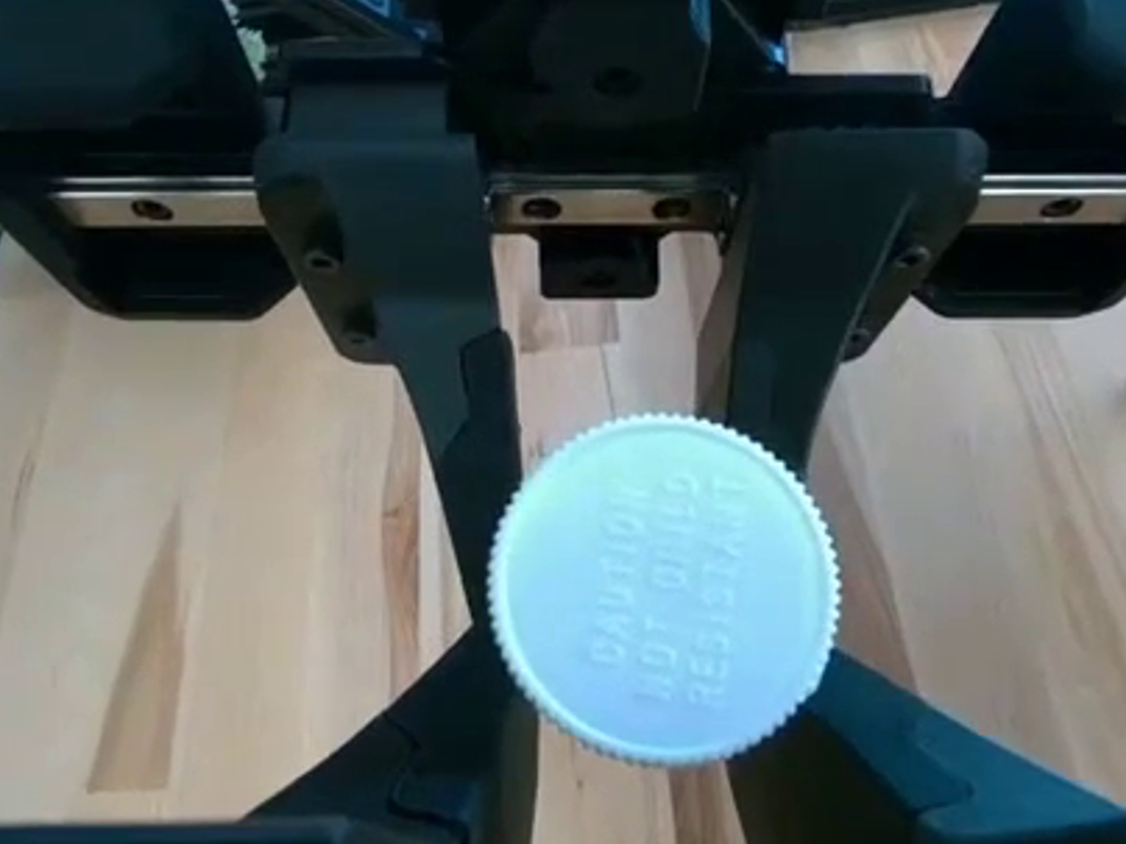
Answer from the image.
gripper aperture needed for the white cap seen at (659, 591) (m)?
~0.026 m.
